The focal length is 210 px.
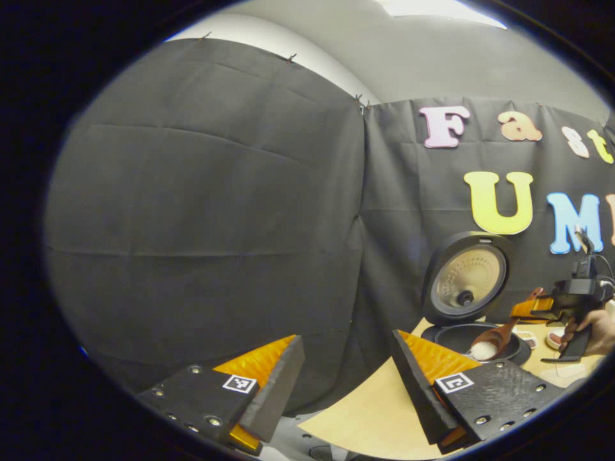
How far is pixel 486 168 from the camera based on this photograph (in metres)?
0.657

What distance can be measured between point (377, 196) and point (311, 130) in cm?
50.9

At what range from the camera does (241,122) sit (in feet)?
2.033

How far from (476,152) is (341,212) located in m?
0.799

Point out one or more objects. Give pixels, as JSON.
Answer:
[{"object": "wooden spoon", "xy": [492, 337]}]

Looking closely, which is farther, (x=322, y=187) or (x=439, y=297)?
(x=322, y=187)

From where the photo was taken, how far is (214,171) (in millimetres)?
577

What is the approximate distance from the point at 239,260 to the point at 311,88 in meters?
1.019

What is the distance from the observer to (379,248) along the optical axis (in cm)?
97.0

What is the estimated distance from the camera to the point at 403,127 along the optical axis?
3.209 feet

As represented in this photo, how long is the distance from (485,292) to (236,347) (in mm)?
809

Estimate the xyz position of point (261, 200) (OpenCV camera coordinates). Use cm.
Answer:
(-16.5, -11.9, 70.0)

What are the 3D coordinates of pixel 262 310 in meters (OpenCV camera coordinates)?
(-0.174, 0.321, 0.678)

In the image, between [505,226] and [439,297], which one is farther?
[505,226]

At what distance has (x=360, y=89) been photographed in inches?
87.70

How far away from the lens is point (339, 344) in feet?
3.042

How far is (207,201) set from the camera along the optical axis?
570 millimetres

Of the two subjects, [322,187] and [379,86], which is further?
[379,86]
